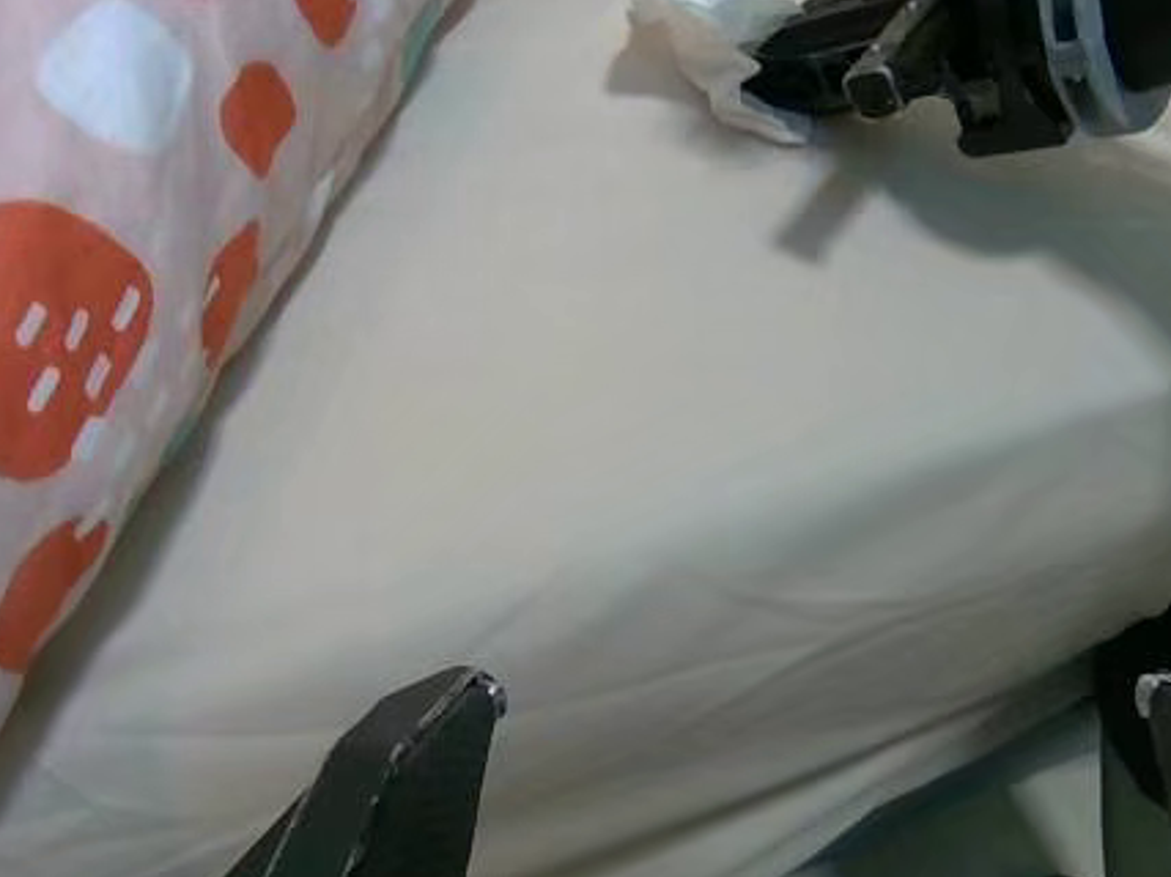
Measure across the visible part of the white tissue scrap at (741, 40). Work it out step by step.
Real size ~ 3.3 cm
Opposite edges: (694, 82), (786, 1)
Size in the image = sqrt((786 - 694)**2 + (82 - 1)**2) = 123 px
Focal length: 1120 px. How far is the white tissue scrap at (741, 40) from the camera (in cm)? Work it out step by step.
Depth = focal length * real size / size in the image = 1120 * 3.3 / 123 = 30.0 cm
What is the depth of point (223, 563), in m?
0.226
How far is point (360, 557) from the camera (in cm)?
23.0
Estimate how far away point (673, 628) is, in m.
0.252
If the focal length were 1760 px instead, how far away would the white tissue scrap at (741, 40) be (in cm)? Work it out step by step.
Depth = focal length * real size / size in the image = 1760 * 3.3 / 123 = 47.2 cm
